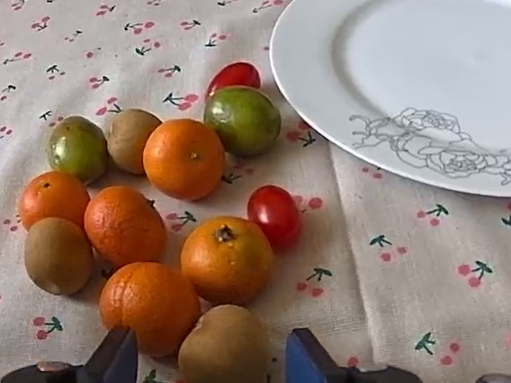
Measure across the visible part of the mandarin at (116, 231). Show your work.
Physical span ≈ 2.5 cm
Edges: (94, 246), (154, 208)
Span in the image = √((154 - 94)² + (246 - 208)²) = 71 px
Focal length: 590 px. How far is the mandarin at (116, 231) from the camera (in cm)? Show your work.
Depth = focal length · physical span / span in the image = 590 · 2.5 / 71 = 20.8 cm
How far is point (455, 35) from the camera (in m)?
0.28
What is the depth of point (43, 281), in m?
0.21
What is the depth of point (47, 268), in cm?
20.5
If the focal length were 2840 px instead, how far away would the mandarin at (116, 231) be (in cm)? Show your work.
Depth = focal length · physical span / span in the image = 2840 · 2.5 / 71 = 100.0 cm
